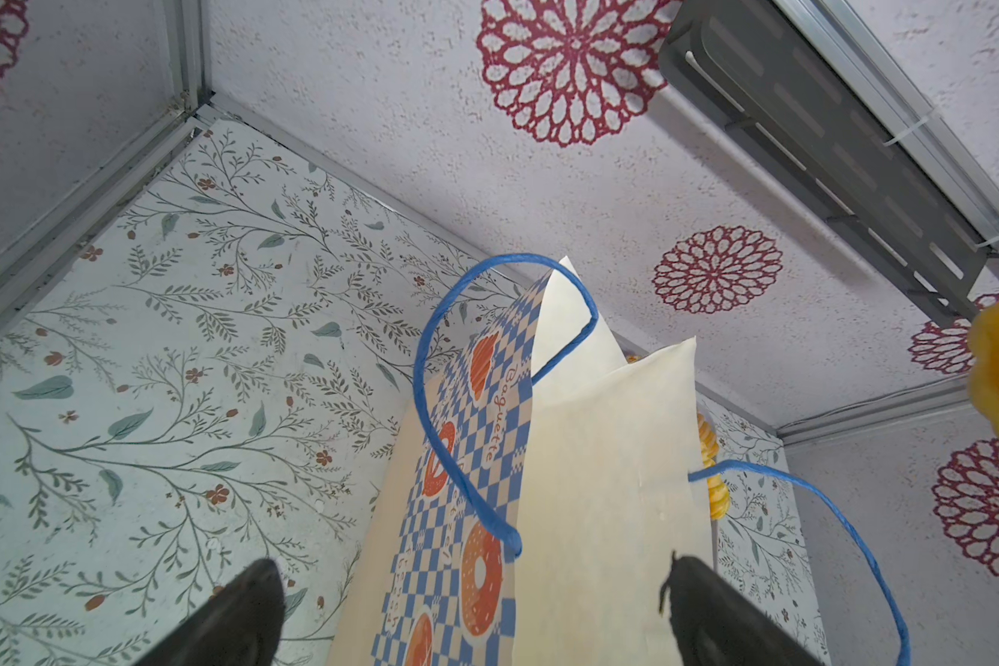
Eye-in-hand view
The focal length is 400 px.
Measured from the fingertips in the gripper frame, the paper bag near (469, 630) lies 0 centimetres left, 10 centimetres down and 5 centimetres forward.
